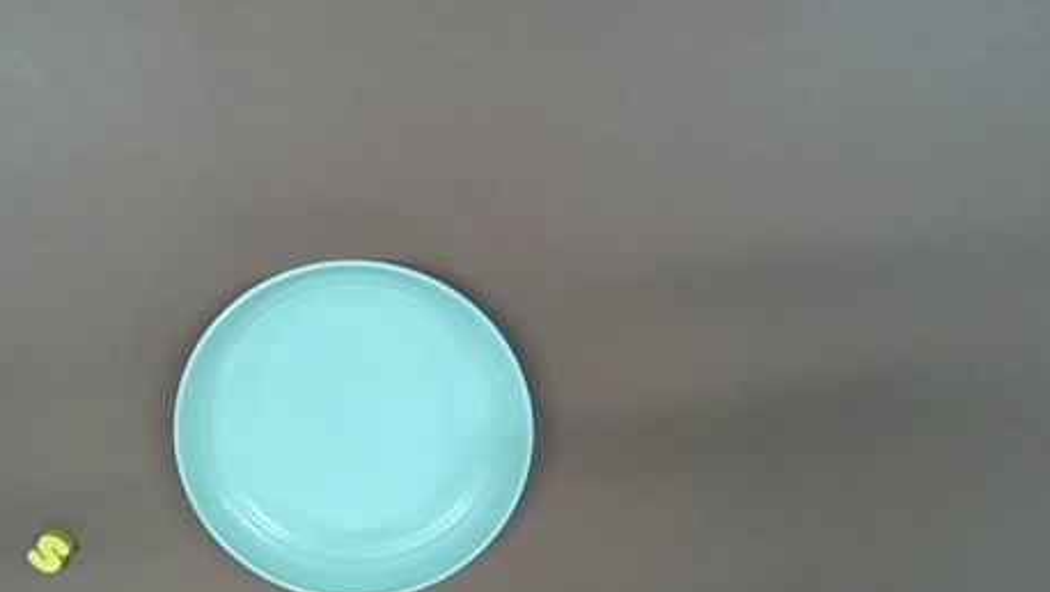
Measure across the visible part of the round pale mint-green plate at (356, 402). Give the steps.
Actual span ≈ 19.7 cm
Opposite edges: (175, 431), (533, 431)
Span in the image = 533 - 175 = 358 px
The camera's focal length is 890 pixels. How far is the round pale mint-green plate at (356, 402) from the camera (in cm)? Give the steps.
Distance = focal length * actual span / span in the image = 890 * 19.7 / 358 = 49.0 cm
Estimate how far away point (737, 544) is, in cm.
53.2
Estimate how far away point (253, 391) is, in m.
0.50
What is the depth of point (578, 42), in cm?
45.8
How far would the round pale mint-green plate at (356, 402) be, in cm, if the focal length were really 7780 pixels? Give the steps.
Distance = focal length * actual span / span in the image = 7780 * 19.7 / 358 = 428.1 cm
